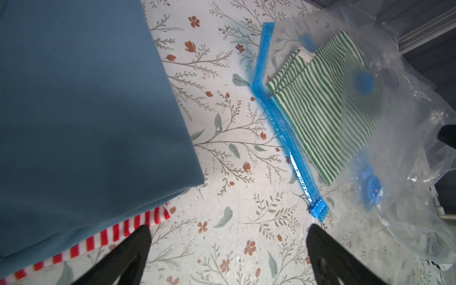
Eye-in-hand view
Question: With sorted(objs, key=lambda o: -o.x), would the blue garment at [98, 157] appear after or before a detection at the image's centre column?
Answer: After

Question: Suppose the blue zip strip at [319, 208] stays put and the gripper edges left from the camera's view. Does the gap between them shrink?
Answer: No

